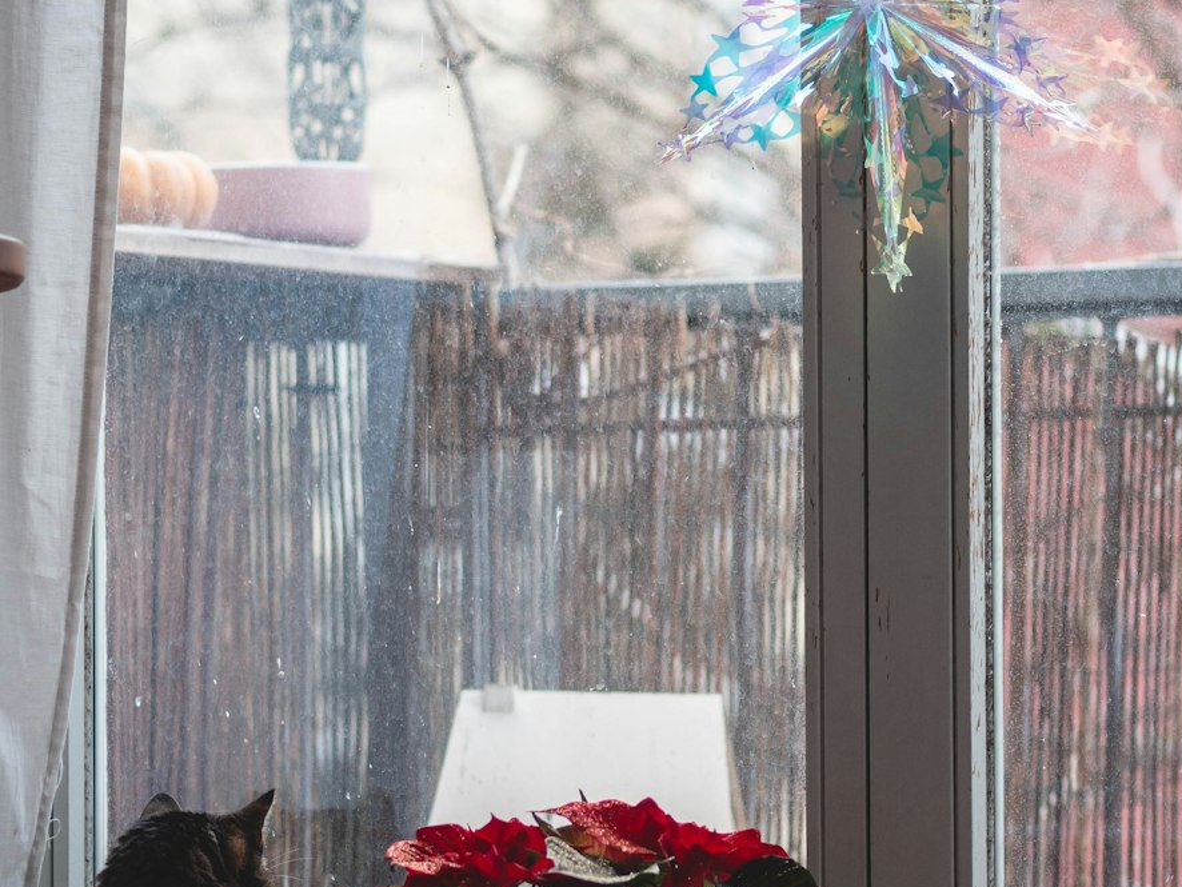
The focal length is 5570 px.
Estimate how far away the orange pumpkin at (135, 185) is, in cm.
392.6
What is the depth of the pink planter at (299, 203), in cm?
390.6
